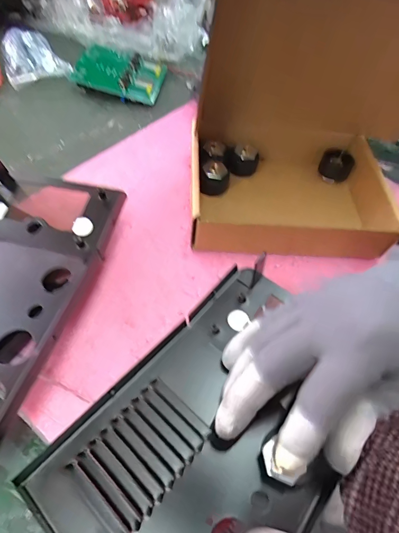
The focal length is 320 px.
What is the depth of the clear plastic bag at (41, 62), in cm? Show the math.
Edge pixels: (9, 82), (71, 65)
Actual span ≈ 8.3 cm
Apparent span = √((71 - 9)² + (82 - 65)²) = 64 px
Distance = focal length × actual span / apparent span = 320 × 8.3 / 64 = 41.5 cm
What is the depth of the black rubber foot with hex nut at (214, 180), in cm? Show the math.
Edge pixels: (214, 160), (214, 196)
Actual span ≈ 3.5 cm
Apparent span = 196 - 160 = 36 px
Distance = focal length × actual span / apparent span = 320 × 3.5 / 36 = 31.1 cm
